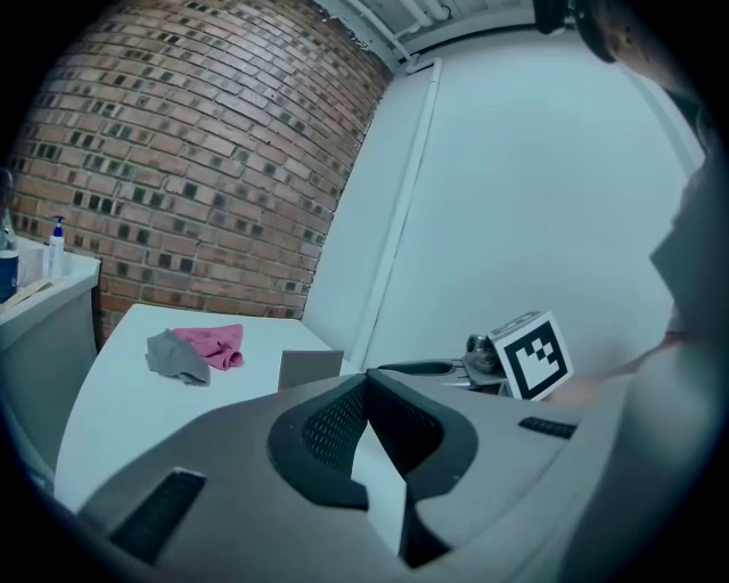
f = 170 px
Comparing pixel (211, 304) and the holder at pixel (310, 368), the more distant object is pixel (211, 304).
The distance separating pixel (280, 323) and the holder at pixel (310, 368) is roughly 50.0 centimeters.
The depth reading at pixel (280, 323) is 61.3 centimeters.
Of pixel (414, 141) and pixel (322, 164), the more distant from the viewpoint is pixel (322, 164).
